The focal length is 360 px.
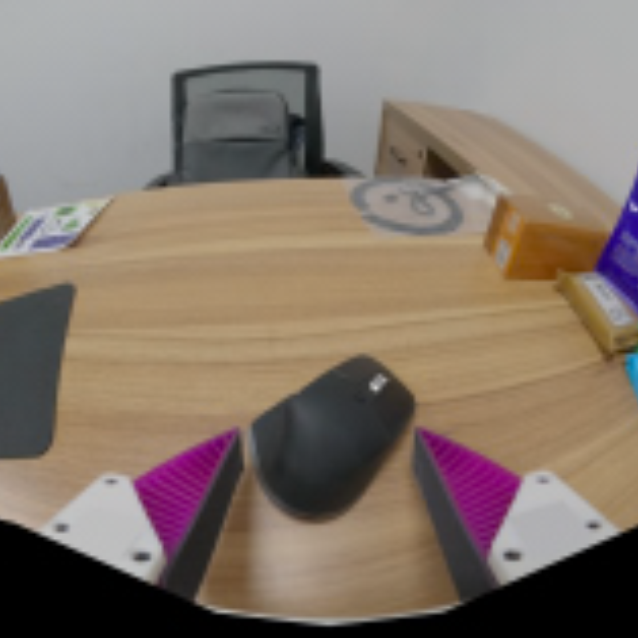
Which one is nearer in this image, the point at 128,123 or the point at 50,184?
the point at 128,123

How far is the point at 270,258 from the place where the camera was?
364 mm

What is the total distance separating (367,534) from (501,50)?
61.02 inches

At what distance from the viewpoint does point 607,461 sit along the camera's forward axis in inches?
7.84

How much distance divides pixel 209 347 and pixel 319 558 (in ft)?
0.587

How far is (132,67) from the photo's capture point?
1.082 m

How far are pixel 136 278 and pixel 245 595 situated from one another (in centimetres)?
30.7

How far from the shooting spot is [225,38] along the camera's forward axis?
3.579 ft

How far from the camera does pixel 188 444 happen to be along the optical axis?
0.708 ft

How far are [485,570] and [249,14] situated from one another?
5.427 feet

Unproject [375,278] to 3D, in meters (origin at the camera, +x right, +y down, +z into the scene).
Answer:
(0.056, -0.040, 0.348)

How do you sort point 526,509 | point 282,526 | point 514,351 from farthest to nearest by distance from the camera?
point 514,351 > point 282,526 > point 526,509

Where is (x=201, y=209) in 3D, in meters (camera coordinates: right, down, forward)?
(-0.156, -0.143, 0.436)

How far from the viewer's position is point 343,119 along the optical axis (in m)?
1.436

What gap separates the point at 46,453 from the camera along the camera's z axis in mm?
190

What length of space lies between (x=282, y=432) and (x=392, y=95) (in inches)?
64.05

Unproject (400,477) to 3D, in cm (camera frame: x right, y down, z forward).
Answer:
(5.1, 10.2, 20.8)

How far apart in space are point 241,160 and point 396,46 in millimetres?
1047

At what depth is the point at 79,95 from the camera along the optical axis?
109.4 centimetres

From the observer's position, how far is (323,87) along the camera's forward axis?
51.75 inches

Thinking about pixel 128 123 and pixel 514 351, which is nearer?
pixel 514 351

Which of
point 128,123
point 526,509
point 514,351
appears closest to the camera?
point 526,509
